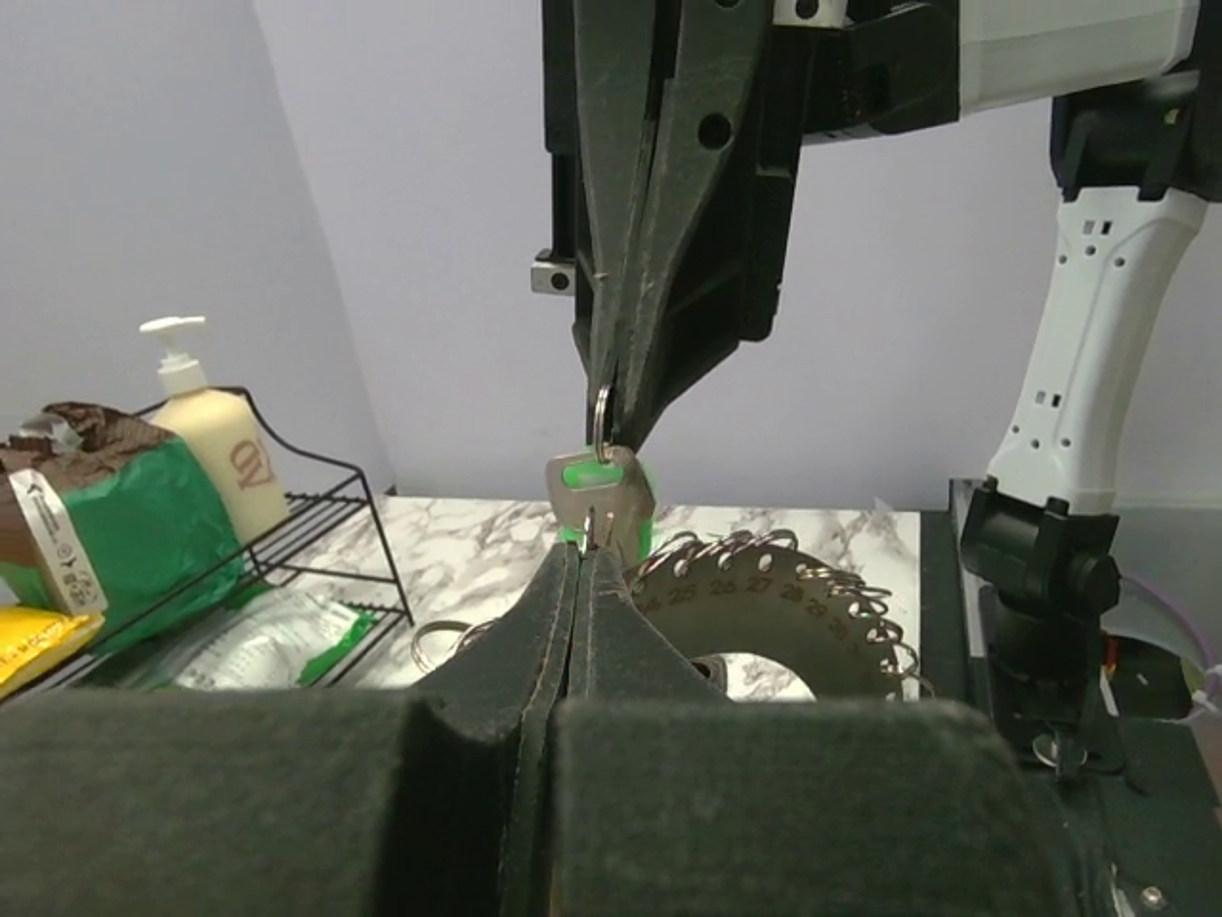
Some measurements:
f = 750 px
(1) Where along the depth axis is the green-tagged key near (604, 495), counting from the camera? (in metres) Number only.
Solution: 0.166
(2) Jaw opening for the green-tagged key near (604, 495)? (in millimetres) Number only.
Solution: 22
